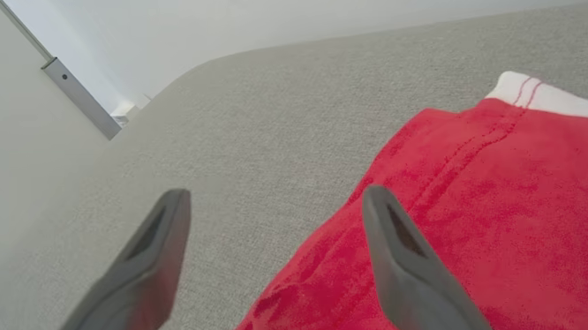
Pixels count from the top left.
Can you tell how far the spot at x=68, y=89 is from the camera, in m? Roughly 1.098 metres from the viewpoint.
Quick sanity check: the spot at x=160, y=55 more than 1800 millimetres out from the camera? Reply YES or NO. NO
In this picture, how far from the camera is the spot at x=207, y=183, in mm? Depth: 336 millimetres.
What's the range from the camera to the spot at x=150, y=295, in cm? Estimated at 8.3 centimetres.
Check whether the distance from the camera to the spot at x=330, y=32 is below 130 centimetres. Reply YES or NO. YES
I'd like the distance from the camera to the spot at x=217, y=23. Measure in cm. That's 74.1 centimetres.
